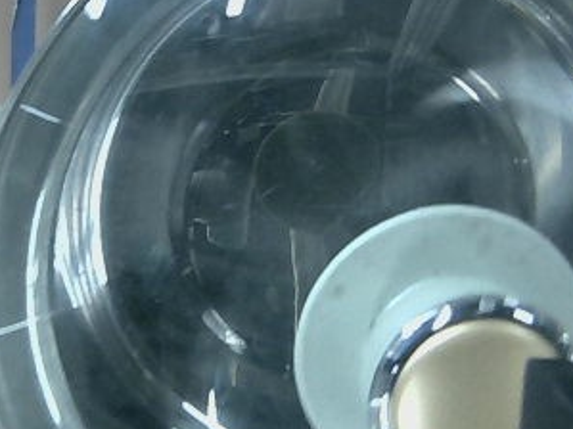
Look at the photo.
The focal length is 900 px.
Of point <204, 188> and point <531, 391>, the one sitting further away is point <204, 188>.
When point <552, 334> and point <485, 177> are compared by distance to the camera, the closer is point <552, 334>.
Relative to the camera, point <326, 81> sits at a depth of 34cm.
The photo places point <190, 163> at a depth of 34cm.
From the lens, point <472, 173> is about 35cm away.
